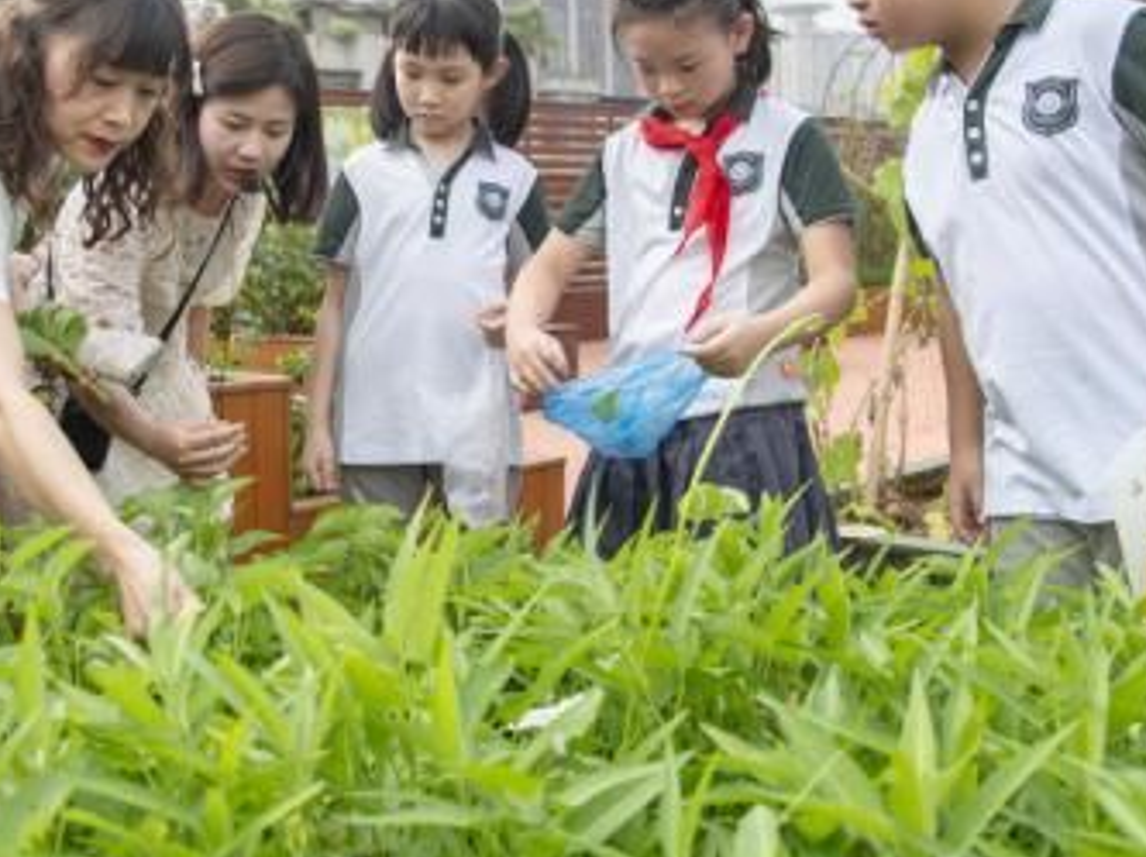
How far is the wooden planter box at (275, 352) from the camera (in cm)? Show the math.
Endpoints: (229, 348), (310, 354)
Real size ≈ 30.7 cm
Size in pixels = √((310 - 229)² + (354 - 348)²) = 81 px
Focal length ≈ 1610 px
Distance from the camera = focal length × real size / size in pixels = 1610 × 30.7 / 81 = 610.2 cm
